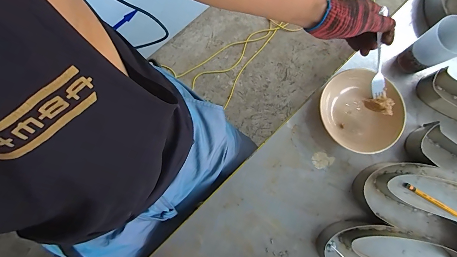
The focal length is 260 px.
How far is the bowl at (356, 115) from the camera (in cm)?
54.4
